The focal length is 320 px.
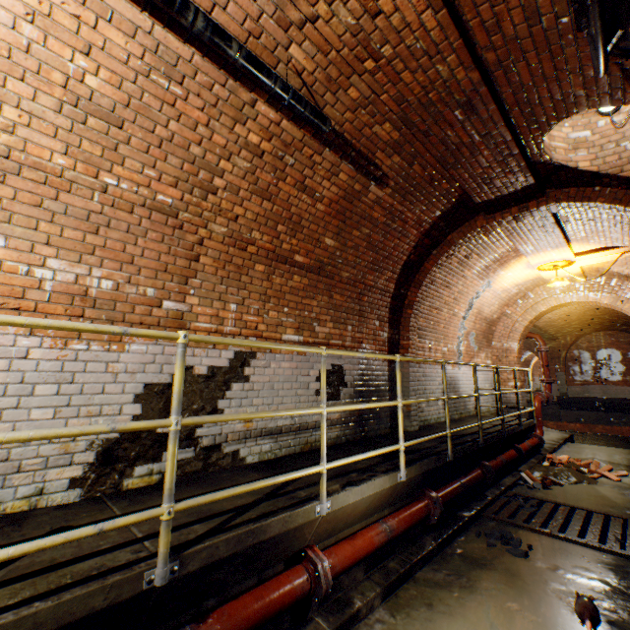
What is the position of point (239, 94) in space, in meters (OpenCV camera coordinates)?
(-0.70, -2.05, 2.93)

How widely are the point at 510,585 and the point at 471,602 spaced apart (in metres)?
0.56

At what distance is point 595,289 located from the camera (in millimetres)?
8805

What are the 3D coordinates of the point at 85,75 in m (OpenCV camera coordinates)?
(-1.75, -1.83, 2.40)

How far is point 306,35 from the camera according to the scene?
2688 mm

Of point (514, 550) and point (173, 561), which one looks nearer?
point (173, 561)

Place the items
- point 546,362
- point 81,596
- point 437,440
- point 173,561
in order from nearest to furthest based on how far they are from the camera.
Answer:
point 81,596
point 173,561
point 437,440
point 546,362

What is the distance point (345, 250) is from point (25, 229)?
12.0 feet

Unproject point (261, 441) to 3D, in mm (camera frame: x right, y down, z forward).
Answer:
(-655, 1544, 3844)

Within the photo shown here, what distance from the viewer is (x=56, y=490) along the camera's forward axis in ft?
8.09

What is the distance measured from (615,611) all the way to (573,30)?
4.82 m

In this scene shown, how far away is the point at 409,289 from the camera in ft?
20.9

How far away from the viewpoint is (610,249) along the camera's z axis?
6.89 m

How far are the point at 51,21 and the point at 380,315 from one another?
5232mm

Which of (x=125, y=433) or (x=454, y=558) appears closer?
(x=125, y=433)

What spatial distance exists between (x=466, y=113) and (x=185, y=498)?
4.60 metres

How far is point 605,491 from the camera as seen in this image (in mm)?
5637

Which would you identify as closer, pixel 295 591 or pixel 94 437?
pixel 295 591

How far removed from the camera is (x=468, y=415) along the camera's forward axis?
27.8ft

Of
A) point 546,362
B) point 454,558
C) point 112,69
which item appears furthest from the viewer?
point 546,362

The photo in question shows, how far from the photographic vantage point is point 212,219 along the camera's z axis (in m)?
3.45

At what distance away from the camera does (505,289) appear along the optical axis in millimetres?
9086

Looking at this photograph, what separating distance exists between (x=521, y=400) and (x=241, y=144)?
35.2ft
